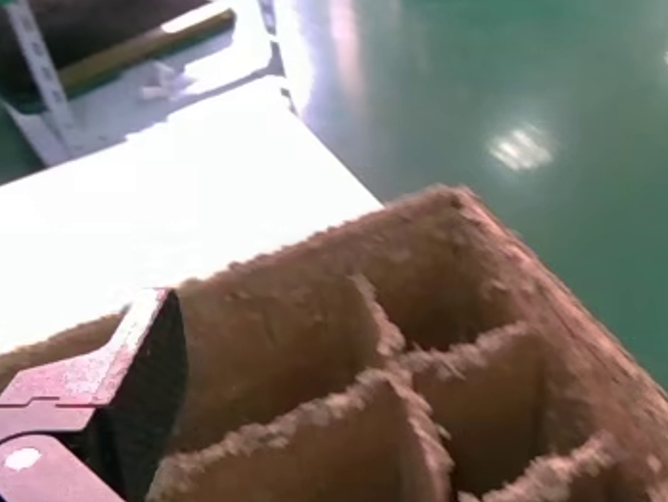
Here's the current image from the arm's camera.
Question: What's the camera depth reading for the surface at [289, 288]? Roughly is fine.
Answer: Approximately 2 ft

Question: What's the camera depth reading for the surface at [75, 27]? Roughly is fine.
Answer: Approximately 7 ft

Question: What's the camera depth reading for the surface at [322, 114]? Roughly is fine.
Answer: Approximately 8 ft

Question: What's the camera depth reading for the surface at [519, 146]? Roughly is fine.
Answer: Approximately 7 ft

